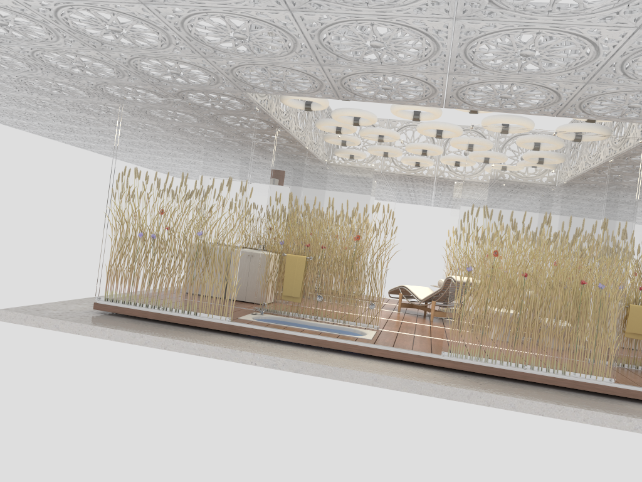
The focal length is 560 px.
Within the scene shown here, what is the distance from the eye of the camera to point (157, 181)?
271 inches

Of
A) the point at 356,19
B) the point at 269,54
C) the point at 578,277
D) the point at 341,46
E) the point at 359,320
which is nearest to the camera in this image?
the point at 356,19

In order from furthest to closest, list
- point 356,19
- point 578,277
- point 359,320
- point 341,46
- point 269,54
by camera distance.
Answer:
point 359,320
point 341,46
point 578,277
point 269,54
point 356,19

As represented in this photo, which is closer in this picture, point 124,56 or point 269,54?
point 269,54

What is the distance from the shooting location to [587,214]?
19.5ft

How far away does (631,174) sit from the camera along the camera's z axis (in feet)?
19.3

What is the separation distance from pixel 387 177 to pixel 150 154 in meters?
3.11

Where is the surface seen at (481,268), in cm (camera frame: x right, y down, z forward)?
(177, 31, 613)

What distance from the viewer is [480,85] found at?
539 centimetres

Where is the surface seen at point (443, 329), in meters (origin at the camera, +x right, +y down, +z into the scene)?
(1.87, 1.35, 8.50)

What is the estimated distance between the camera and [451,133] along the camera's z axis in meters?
8.83

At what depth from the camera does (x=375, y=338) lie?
6824 mm

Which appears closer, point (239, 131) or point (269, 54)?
point (269, 54)

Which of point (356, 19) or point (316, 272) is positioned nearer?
point (356, 19)

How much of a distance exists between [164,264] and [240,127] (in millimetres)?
1918

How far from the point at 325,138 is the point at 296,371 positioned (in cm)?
343

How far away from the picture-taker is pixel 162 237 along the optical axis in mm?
6849

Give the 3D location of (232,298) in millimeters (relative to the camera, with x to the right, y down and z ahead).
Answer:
(-1058, 689, 6675)

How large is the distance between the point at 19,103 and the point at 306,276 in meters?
6.09

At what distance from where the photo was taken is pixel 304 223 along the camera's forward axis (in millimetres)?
7801

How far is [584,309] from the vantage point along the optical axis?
5.93m

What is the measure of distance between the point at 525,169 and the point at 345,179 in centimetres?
251

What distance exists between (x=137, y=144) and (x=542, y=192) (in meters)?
4.83
